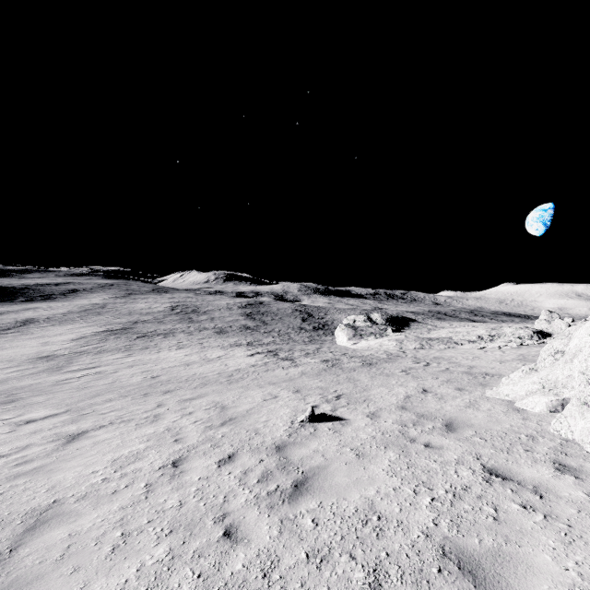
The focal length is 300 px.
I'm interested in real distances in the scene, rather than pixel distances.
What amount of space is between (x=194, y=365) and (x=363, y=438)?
1764 cm

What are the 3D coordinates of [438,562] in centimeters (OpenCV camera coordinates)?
(152, 284, 313)

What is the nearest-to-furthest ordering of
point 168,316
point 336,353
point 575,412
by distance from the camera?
point 575,412, point 336,353, point 168,316

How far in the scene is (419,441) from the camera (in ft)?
20.5

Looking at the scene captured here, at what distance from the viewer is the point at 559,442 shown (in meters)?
5.59

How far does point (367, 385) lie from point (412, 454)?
6489 mm

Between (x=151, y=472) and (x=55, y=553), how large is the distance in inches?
80.7

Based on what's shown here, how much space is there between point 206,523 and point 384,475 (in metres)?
2.90

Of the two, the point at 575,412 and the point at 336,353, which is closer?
the point at 575,412

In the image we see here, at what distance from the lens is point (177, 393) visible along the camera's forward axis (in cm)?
1297

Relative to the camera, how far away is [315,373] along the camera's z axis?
15.9m

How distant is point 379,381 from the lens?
42.1 ft

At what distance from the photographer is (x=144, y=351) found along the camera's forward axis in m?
32.5

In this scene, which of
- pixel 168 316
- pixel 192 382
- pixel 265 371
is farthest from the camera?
pixel 168 316

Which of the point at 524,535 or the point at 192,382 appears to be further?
the point at 192,382

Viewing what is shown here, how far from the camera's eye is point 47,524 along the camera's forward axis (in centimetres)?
445

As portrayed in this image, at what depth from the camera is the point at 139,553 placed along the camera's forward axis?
3.68m

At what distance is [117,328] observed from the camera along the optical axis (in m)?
52.4

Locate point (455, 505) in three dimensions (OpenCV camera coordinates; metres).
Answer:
(2.20, 2.88, 4.03)

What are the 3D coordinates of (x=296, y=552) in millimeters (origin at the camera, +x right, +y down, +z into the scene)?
(16, 3018, 3455)

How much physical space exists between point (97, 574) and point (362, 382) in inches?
427

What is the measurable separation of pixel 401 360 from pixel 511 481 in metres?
15.4
